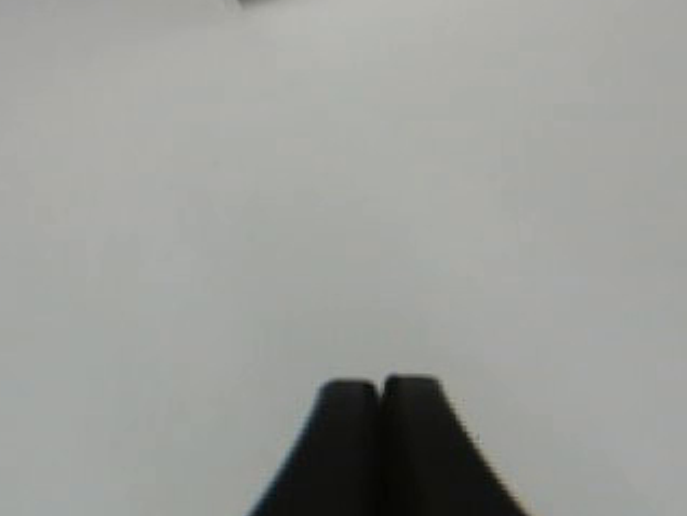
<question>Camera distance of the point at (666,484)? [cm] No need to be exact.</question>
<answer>37</answer>
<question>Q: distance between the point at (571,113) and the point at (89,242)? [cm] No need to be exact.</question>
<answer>22</answer>
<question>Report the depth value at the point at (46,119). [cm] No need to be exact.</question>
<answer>51</answer>
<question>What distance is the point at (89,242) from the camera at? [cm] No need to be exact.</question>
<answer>46</answer>
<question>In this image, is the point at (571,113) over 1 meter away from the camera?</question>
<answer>no</answer>
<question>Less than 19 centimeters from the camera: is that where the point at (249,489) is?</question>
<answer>no</answer>
